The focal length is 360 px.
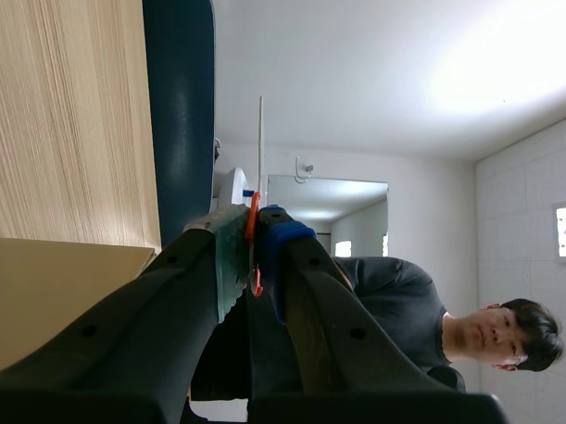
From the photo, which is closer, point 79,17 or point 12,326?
point 12,326

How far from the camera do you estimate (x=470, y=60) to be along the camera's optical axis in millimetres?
1644

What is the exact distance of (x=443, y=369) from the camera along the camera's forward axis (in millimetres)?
1005

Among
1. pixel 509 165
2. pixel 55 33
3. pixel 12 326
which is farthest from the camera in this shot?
pixel 509 165

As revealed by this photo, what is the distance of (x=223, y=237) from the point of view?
104 mm

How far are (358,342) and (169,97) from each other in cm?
54.9

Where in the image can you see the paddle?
(260, 147)

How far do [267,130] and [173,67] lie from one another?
2.157 metres

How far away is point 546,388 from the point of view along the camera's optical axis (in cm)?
208.8

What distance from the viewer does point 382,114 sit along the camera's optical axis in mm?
2243

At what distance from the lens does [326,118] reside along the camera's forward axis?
236.9 centimetres

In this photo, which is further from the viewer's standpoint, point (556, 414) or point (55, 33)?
point (556, 414)

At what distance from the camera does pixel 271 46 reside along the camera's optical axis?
168.2 centimetres

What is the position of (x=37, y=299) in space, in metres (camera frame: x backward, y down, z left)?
(-0.171, 0.041, 0.116)

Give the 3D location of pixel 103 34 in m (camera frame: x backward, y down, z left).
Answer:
(-0.352, -0.173, 0.176)

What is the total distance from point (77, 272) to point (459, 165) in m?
3.136

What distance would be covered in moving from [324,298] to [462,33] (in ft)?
5.767

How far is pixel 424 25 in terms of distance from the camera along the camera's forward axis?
1447 mm

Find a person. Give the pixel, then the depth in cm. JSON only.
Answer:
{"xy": [422, 314], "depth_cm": 102.5}
